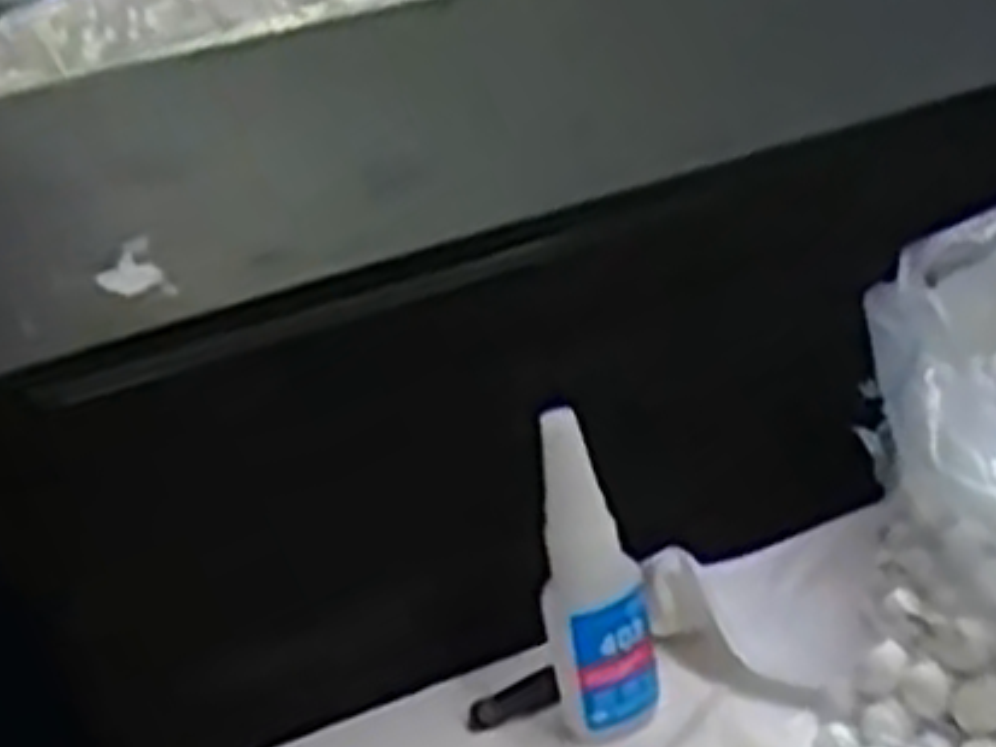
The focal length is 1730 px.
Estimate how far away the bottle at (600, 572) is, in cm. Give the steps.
Opposite edges: (563, 405), (614, 737)
Physical span ≈ 10.4 cm
Apparent span = √((614 - 563)² + (737 - 405)²) = 336 px
Depth = focal length × physical span / apparent span = 1730 × 10.4 / 336 = 53.5 cm
